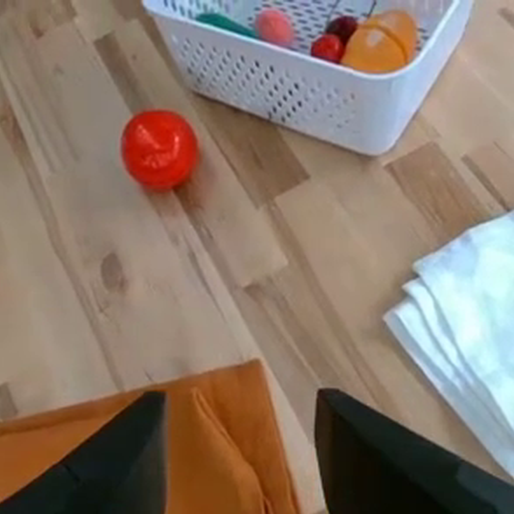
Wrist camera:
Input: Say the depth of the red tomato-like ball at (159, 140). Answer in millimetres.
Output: 388
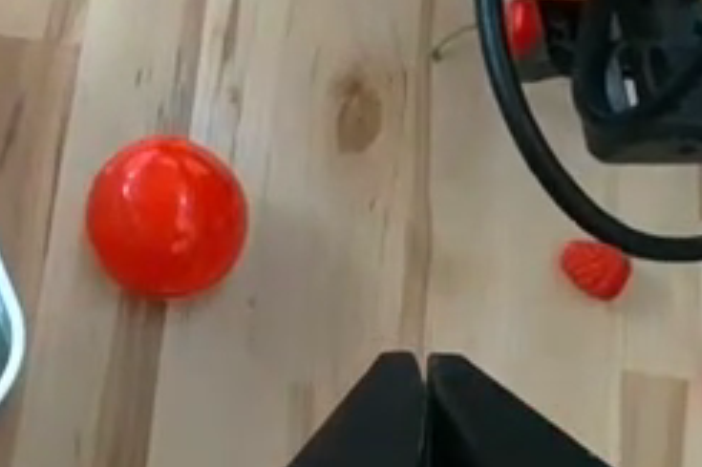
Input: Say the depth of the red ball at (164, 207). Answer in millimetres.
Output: 306
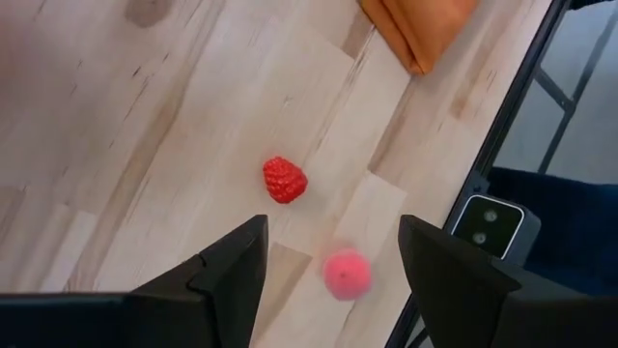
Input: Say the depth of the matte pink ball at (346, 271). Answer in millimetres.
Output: 200
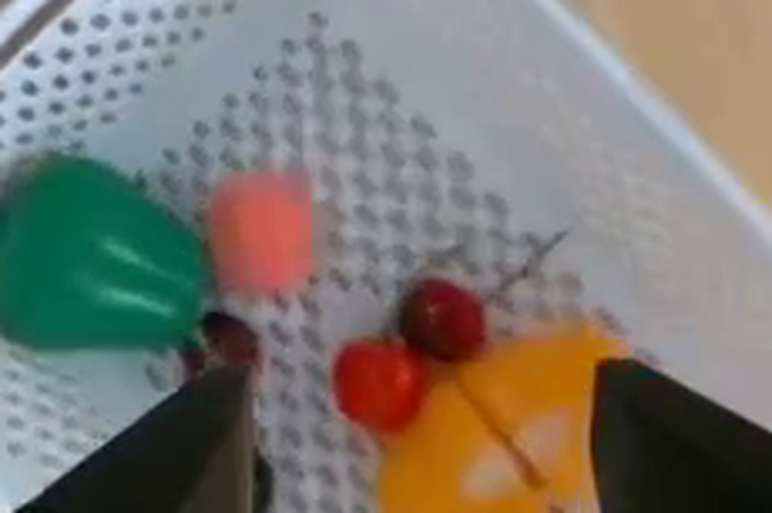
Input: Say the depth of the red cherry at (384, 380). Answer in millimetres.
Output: 274
